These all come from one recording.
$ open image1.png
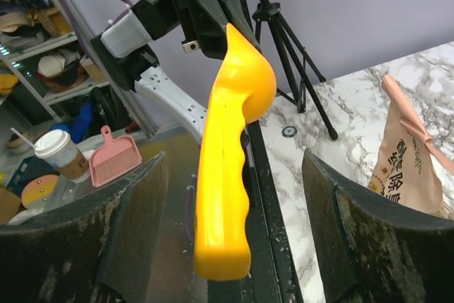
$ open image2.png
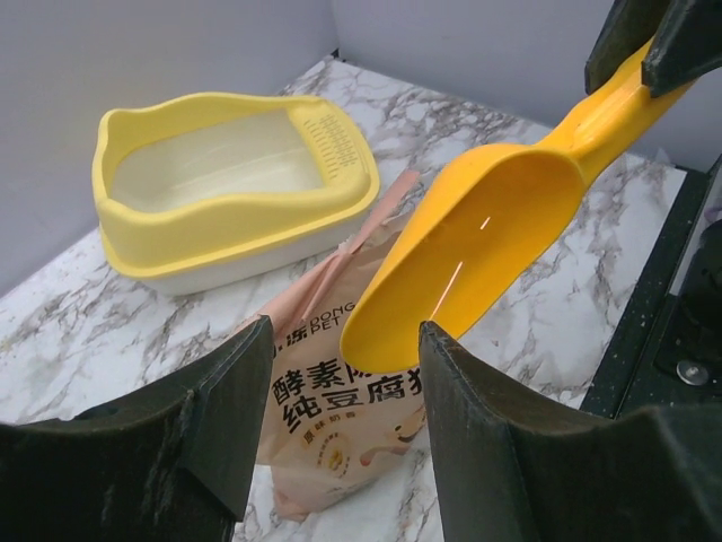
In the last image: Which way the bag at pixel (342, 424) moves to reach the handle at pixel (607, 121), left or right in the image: right.
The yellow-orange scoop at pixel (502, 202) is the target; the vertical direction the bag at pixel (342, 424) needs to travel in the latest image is up.
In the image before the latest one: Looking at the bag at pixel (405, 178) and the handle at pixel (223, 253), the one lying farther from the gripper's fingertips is the bag.
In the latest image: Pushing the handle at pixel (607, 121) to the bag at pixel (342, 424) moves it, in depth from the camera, farther
